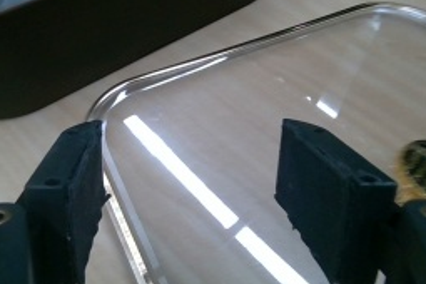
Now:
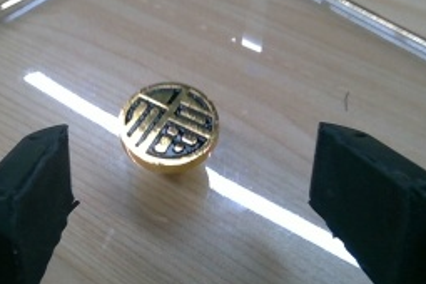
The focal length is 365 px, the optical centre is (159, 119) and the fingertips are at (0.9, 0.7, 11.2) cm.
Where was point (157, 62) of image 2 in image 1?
[387, 119]
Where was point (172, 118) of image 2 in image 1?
out of view
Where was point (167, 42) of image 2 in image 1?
[394, 103]
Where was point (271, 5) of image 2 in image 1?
out of view
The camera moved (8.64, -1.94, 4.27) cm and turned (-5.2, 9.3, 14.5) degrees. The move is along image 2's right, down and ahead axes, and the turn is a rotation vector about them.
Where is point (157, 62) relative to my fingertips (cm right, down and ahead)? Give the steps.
In image 1: (387, 119)
Lens distortion: small
Without the rotation = (387, 119) rotated by (5.2, -9.3, -14.5) degrees = (303, 41)
Disparity in x = 303 − 157 = 146 px
Pixels from centre = 303 − 159 = 144 px
Depth = (focal length × move right − pixels from centre × move ahead) ÷ disparity = (365 × 8.64 − 144 × 4.27) ÷ 146 = (3153.6 − 614.88) ÷ 146 = 2538.72 ÷ 146 = 17.4 cm
Right of the camera = (x − centre x) × depth ÷ focal length = (157 − 159) × 17.4 ÷ 365 = -0.1 cm
Down from the camera = (y − centre y) × depth ÷ focal length = (62 − 119) × 17.4 ÷ 365 = -2.7 cm
Offset = (right, down, depth) − fingertips = (-0.1, -2.7, 17.4) − (0.9, 0.7, 11.2) = (-1.0, -3.4, 6.2) cm
Is that point where the fingertips would close? no
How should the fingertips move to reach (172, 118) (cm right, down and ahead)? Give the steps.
In image 1: out of view, so can't triangulate
Depth by eye ≈ 11.9 cm
Right of the camera = (x − centre x) × depth ÷ focal length = (172 − 159) × 11.9 ÷ 365 = 0.4 cm
Down from the camera = (y − centre y) × depth ÷ focal length = (118 − 119) × 11.9 ÷ 365 = 0.0 cm
Offset = (right, down, depth) − fingertips = (0.4, 0.0, 11.9) − (0.9, 0.7, 11.2) = (-0.5, -0.7, 0.7) cm
Is that point where the fingertips would close? maybe
